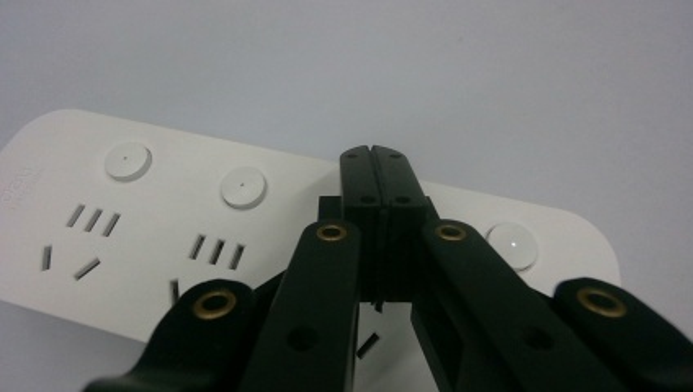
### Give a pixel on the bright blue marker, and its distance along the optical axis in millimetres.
This photo doesn't show any bright blue marker.

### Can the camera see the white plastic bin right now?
no

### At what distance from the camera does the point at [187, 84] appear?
It's roughly 179 mm from the lens.

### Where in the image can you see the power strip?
[147, 221]

